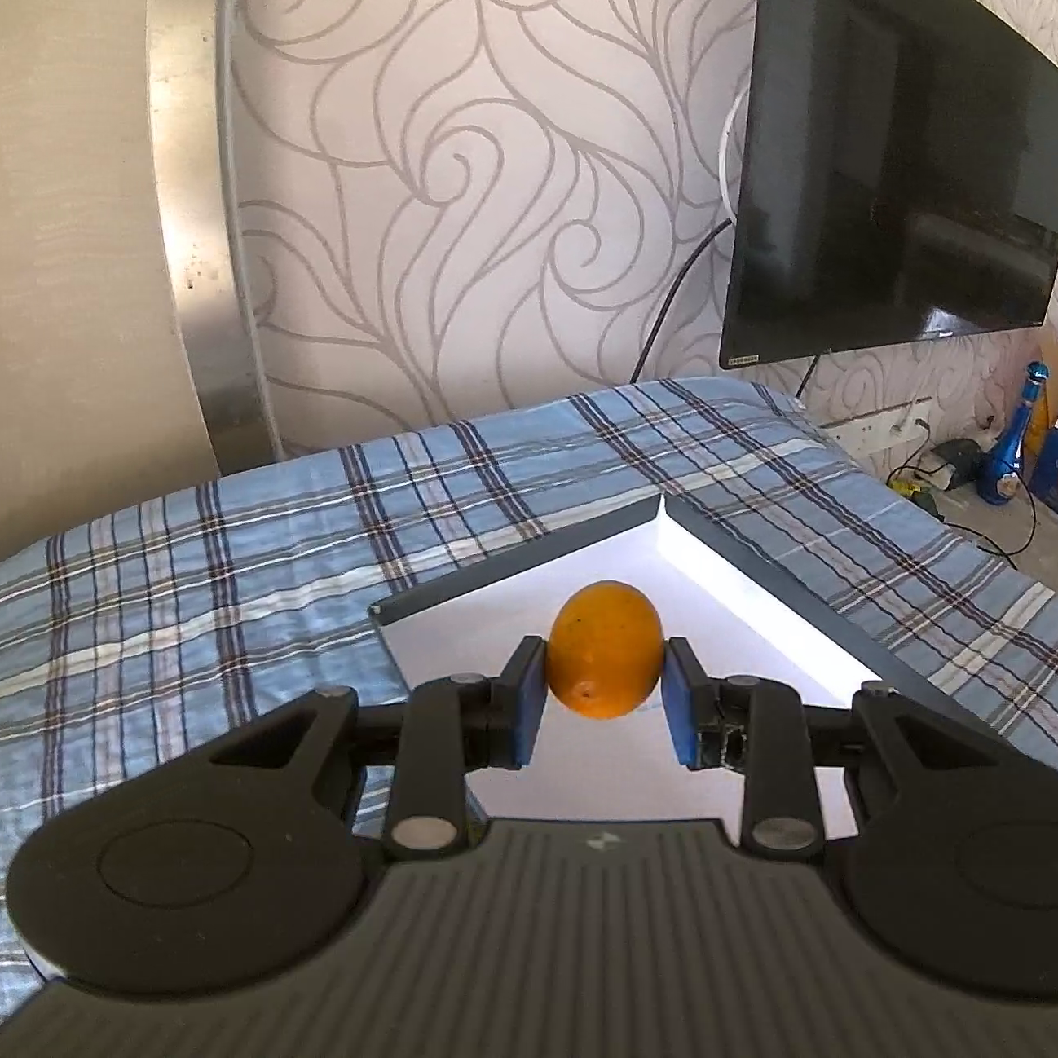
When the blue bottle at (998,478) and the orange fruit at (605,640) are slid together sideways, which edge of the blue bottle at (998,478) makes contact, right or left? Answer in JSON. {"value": "left"}
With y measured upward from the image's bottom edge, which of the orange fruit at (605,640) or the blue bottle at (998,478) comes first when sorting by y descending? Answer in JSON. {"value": "the blue bottle"}
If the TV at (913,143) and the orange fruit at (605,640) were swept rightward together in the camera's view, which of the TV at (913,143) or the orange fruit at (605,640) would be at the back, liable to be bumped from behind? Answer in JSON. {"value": "the orange fruit"}
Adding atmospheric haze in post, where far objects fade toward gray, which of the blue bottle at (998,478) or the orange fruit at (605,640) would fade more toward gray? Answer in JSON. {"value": "the blue bottle"}
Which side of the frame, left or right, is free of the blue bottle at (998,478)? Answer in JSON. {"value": "left"}
